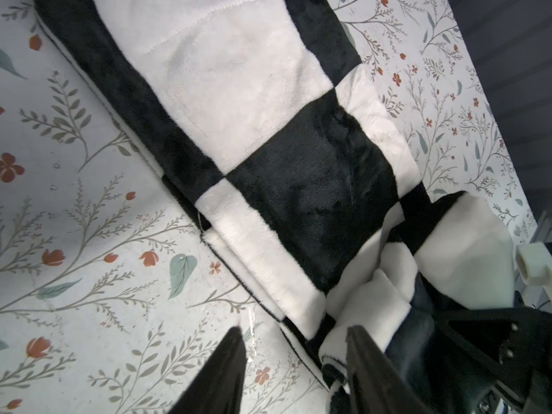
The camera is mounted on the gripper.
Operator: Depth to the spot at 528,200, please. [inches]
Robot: 17.7 inches
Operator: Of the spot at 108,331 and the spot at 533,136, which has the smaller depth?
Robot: the spot at 108,331
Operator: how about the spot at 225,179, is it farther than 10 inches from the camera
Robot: no
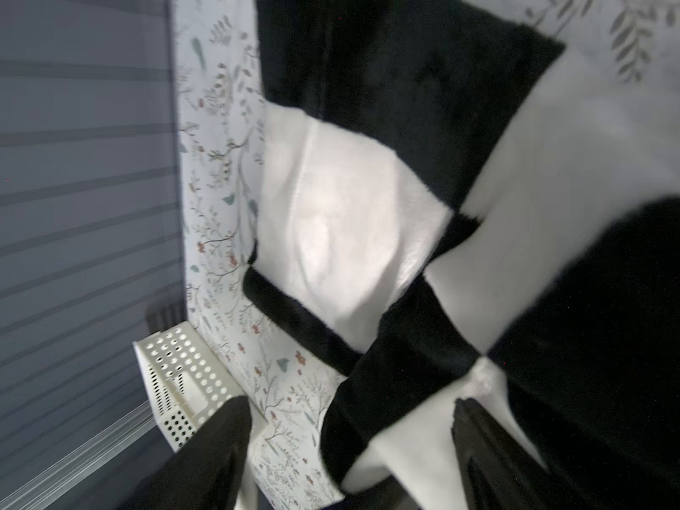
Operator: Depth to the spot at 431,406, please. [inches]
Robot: 5.3 inches
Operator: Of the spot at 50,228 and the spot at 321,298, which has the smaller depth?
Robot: the spot at 321,298
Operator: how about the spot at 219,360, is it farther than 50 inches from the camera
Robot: no
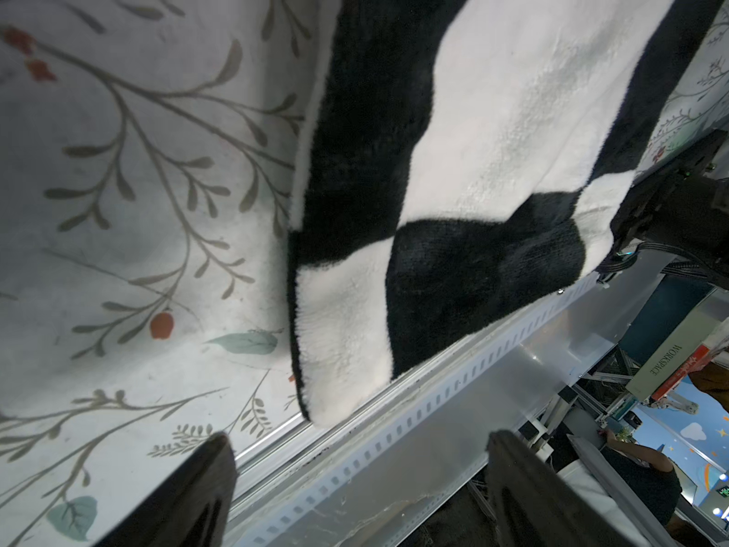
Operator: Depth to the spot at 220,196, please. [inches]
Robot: 3.6 inches
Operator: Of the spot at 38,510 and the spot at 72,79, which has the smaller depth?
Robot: the spot at 72,79
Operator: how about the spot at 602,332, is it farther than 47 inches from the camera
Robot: no
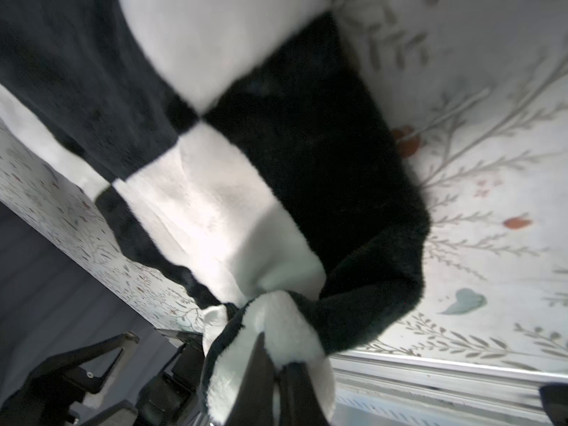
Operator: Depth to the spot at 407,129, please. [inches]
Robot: 3.4 inches
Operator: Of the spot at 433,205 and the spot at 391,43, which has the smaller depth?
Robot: the spot at 391,43
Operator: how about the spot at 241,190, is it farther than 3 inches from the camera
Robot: yes
